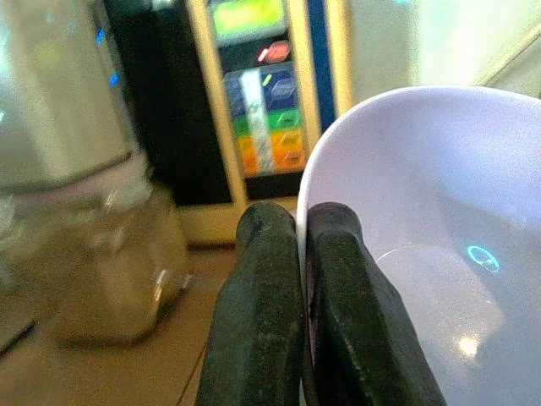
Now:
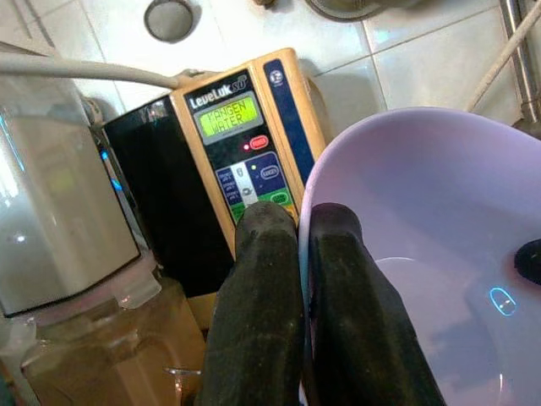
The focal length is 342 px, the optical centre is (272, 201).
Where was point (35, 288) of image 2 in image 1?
[13, 171]
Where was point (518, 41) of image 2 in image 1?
out of view
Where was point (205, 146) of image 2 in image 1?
[215, 48]
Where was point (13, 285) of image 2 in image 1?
out of view
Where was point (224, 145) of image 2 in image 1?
[237, 51]
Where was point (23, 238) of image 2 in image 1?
[3, 113]
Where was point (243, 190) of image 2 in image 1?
[249, 108]
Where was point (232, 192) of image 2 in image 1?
[238, 107]
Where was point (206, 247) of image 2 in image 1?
[201, 161]
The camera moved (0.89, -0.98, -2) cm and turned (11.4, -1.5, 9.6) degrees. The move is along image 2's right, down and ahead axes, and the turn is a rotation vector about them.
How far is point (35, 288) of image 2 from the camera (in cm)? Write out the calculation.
In image 1: (13, 171)
Lens distortion: small
Without the rotation = (13, 171) rotated by (-11.4, 1.5, -9.6) degrees = (27, 282)
Parallax in x = 27 − 35 = -8 px, too small to triangulate
Estimated depth ≈ 25.6 cm
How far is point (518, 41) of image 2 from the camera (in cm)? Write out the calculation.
In image 1: out of view, so can't triangulate
Estimated depth ≈ 37.8 cm
